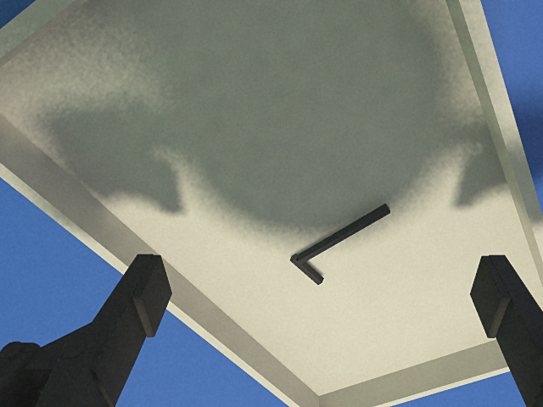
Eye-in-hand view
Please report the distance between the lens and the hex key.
~168mm
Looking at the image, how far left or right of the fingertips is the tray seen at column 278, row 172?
left: 16mm
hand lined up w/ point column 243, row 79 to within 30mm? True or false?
false
